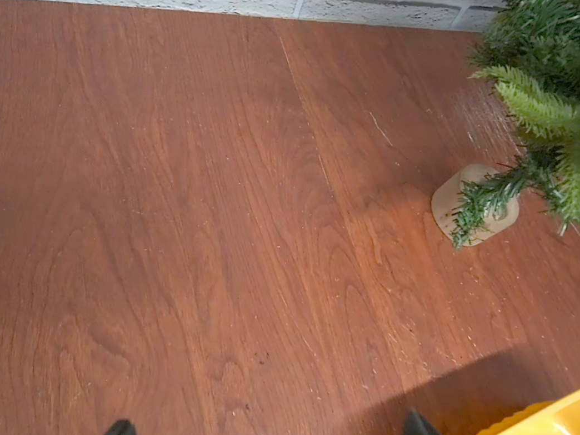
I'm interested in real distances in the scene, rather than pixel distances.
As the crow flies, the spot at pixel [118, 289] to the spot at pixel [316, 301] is 18 cm.
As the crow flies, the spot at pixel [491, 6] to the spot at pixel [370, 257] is 52 cm.
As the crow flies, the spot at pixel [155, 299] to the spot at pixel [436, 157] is 37 cm.
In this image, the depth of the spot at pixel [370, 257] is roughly 39 cm.
